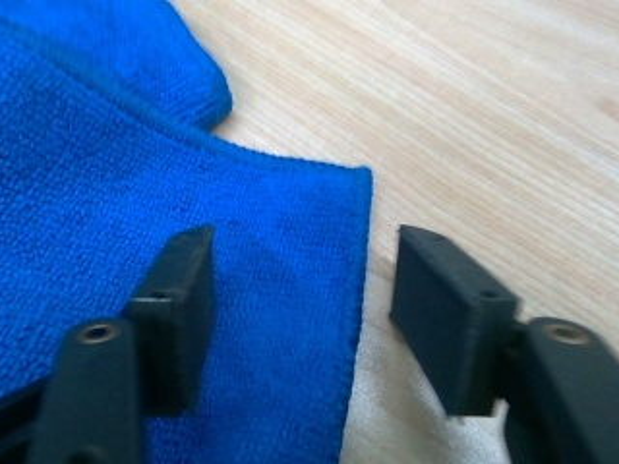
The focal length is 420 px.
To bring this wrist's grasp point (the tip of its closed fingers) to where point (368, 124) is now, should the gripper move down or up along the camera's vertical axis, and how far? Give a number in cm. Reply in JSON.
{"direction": "up", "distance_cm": 4.1}

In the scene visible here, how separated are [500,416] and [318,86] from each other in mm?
109

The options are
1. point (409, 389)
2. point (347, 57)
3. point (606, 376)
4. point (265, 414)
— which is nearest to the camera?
point (606, 376)

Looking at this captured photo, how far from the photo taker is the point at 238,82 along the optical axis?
142 millimetres

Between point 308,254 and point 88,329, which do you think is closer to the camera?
point 88,329

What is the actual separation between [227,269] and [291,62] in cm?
8.6

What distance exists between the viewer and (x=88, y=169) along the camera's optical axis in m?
0.094

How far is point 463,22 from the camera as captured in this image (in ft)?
0.519

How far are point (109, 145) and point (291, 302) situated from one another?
0.057 metres

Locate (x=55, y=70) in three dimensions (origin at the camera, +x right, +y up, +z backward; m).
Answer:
(-0.057, 0.037, -0.089)

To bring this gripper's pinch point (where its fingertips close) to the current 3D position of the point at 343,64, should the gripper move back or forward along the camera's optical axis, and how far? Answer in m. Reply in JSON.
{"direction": "forward", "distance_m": 0.034}

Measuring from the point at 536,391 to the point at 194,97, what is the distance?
0.339 ft

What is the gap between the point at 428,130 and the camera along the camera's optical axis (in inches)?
5.40

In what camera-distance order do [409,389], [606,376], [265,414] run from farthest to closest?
[409,389] → [265,414] → [606,376]

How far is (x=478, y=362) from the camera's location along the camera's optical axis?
0.072 m

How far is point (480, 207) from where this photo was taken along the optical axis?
0.127m

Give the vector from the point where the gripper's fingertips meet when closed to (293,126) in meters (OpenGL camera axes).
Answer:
(-0.004, 0.040, -0.023)

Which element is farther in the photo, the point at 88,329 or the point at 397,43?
the point at 397,43

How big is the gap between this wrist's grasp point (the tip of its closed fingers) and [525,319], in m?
0.059

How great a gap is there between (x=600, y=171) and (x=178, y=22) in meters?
0.138

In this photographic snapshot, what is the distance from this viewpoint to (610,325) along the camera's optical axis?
114 mm

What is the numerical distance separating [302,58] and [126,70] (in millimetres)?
61

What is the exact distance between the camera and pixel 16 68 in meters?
0.084

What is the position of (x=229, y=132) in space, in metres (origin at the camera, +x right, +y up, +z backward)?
(-0.025, 0.031, -0.128)

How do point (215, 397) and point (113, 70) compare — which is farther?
point (113, 70)

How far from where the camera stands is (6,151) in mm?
85

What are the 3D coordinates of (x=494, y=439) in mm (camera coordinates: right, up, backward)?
(43, -48, -101)
